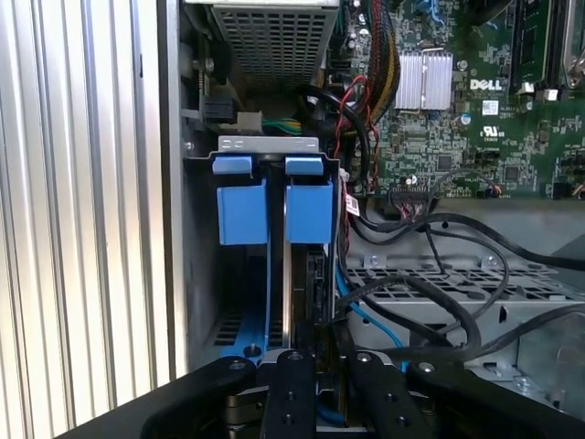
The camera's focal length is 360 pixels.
Prompt: I want to know how far the disk at pixel column 317, row 275 is from the motherboard at pixel column 439, row 155.
Response: 18.5 centimeters

Prompt: Depth check: is the point at column 184, row 210 in front of the motherboard at pixel column 439, row 155 from the camera's point of view?
Response: yes

Prompt: Depth difference? the point at column 382, row 327 vs. the disk at pixel column 317, row 275.
Response: 3.3 centimeters

